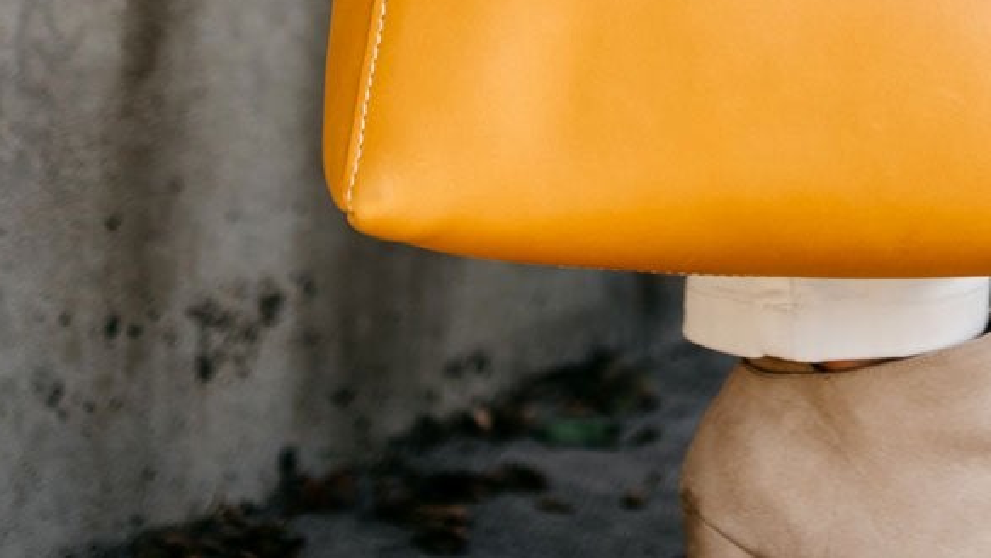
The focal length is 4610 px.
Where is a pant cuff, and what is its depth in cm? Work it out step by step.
Position in the image: (832, 315)
Endpoints: (679, 318), (990, 315)
Size in pixels = √((990 - 679)² + (318 - 315)²) = 311 px
True size ≈ 10.8 cm
Depth = focal length · true size / size in pixels = 4610 · 10.8 / 311 = 160.1 cm
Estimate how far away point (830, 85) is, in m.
1.484
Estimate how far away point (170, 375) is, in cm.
187.3
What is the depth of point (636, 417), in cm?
207.1
